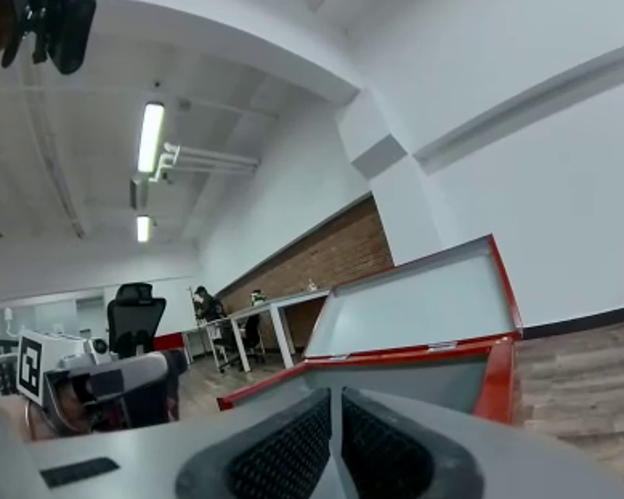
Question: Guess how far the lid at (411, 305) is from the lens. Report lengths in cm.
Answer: 37.4cm

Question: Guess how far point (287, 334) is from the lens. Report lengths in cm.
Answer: 325.2cm

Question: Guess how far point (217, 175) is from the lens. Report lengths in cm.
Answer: 402.7cm

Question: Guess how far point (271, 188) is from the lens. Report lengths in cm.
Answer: 322.5cm

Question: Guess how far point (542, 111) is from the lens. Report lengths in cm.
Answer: 103.4cm

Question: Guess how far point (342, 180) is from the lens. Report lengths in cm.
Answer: 226.0cm

